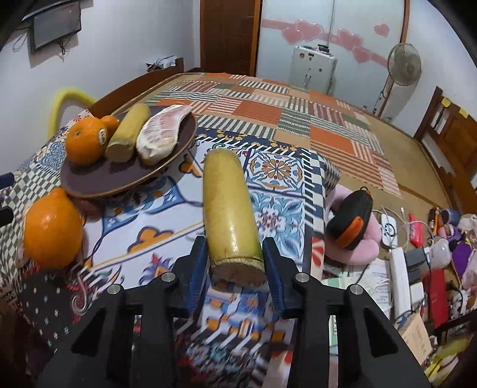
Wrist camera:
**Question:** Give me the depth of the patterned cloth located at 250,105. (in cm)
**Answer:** 71.7

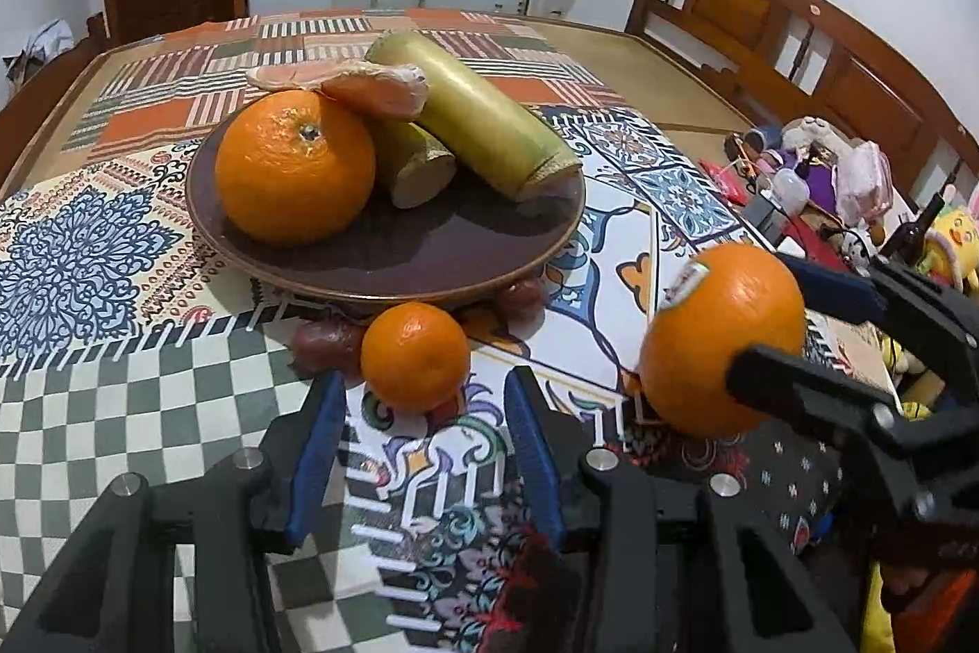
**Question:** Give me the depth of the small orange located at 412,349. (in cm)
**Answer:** 12.0

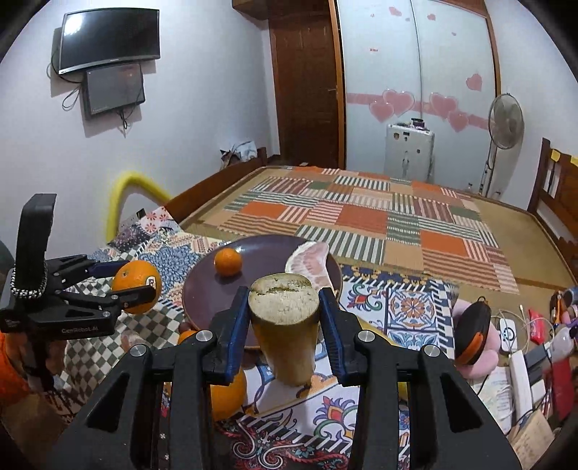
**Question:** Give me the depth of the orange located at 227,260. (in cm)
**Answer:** 27.8

